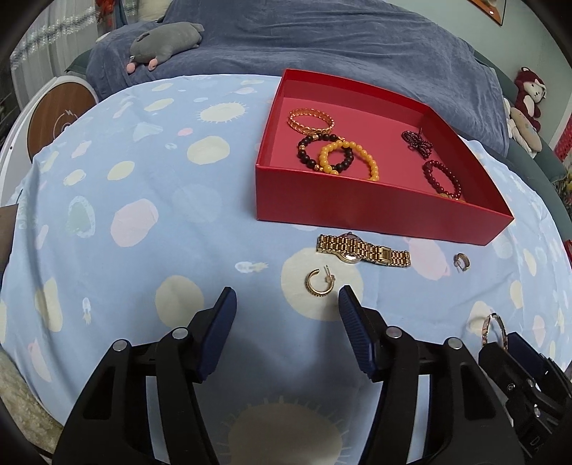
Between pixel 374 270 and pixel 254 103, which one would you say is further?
pixel 254 103

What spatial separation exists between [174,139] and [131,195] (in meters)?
0.089

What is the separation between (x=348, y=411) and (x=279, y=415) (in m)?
0.038

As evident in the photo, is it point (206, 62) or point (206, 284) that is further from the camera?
point (206, 62)

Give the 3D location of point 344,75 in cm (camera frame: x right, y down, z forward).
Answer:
(22.2, -60.0, 66.4)

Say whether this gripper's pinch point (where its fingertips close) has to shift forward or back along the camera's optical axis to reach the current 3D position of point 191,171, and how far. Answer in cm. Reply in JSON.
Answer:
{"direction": "forward", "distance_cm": 4.9}

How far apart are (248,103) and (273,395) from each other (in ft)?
1.072

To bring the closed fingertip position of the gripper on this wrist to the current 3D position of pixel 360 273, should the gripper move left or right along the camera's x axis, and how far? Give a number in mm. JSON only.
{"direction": "right", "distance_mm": 50}

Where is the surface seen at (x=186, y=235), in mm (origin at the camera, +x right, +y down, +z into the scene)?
(-69, 2, 142)

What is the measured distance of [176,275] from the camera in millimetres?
125

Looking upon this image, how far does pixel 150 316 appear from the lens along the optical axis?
10.7 centimetres

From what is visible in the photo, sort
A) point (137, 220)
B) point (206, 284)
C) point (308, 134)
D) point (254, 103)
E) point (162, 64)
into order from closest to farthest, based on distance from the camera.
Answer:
point (206, 284)
point (137, 220)
point (308, 134)
point (254, 103)
point (162, 64)

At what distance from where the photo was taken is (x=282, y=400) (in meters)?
0.091

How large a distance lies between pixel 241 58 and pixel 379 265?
919 millimetres

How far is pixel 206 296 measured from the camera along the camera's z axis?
120 mm

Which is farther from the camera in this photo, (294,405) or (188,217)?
(188,217)

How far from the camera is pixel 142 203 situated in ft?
0.507

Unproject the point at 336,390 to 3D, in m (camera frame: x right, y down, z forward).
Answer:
(0.027, 0.086, 0.095)

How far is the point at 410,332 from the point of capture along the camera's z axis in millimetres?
116

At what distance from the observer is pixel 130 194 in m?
0.159

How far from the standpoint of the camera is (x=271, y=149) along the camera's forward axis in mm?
185

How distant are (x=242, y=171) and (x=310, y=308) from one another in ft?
0.416

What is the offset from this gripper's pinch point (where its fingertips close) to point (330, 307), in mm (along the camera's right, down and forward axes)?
(27, 10, -6)

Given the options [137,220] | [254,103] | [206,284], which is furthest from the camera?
[254,103]

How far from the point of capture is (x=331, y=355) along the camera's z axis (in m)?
0.108

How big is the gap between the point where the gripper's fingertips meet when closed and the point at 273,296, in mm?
10

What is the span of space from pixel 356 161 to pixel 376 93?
16.2 centimetres
